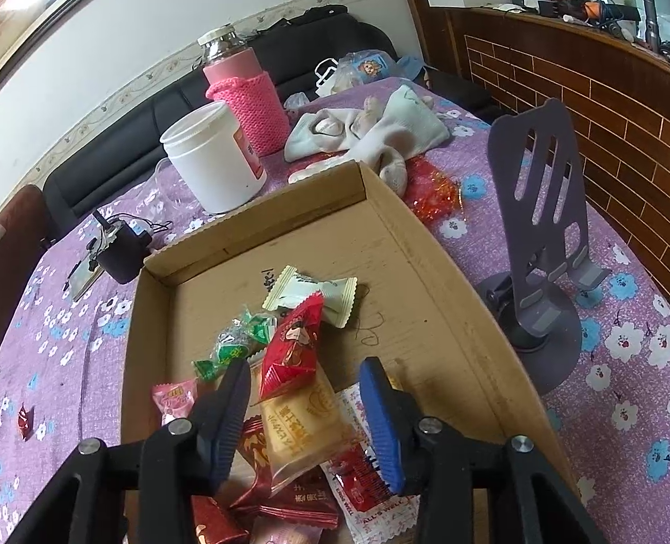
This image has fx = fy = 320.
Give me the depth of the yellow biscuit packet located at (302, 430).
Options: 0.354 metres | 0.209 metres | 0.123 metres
0.123 metres

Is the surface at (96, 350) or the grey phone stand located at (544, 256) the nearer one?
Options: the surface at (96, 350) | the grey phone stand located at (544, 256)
the grey phone stand located at (544, 256)

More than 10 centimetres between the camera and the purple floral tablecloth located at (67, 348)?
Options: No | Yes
Yes

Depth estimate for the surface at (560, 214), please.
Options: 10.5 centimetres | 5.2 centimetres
10.5 centimetres

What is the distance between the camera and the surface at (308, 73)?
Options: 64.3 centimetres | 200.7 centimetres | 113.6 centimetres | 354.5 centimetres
113.6 centimetres

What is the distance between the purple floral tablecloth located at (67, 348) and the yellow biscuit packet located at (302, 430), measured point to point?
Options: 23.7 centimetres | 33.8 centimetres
33.8 centimetres

